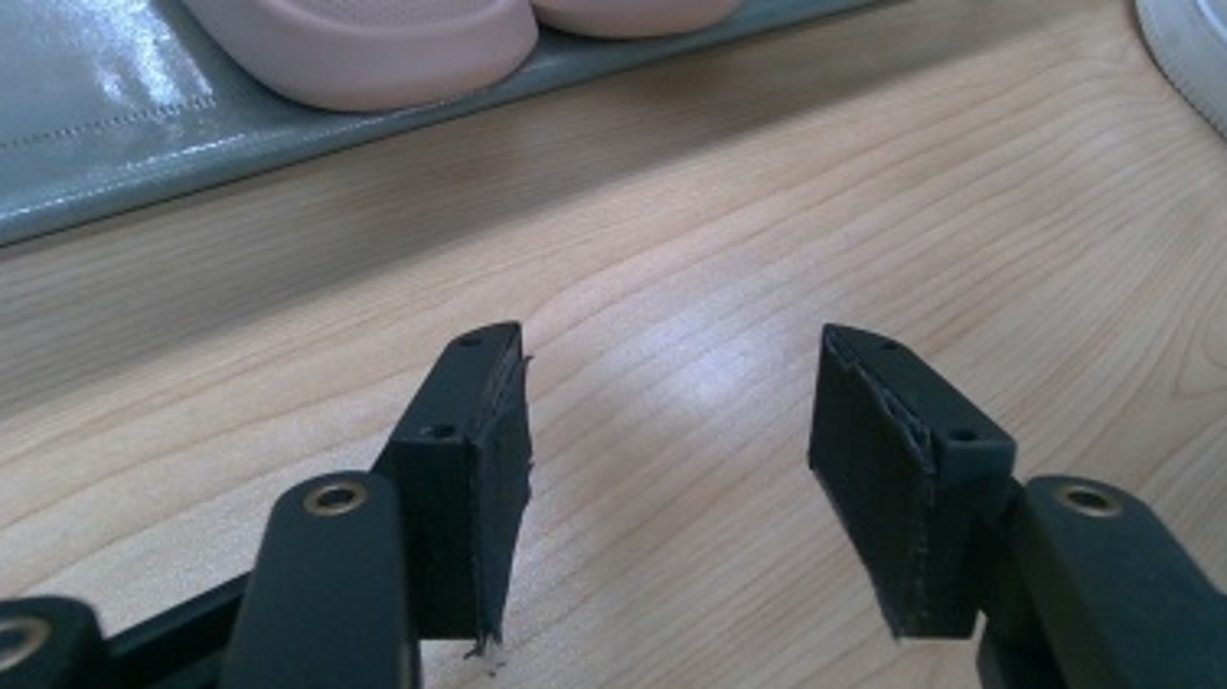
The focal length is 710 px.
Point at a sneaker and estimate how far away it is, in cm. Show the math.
Position in the image: (350, 57)
Endpoints: (230, 55), (527, 55)
Apparent size = 527 − 230 = 297 px
Physical size ≈ 7.9 cm
Distance = focal length × physical size / apparent size = 710 × 7.9 / 297 = 18.9 cm
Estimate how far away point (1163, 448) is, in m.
0.22
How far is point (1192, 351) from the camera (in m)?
0.24
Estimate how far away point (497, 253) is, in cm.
19.6
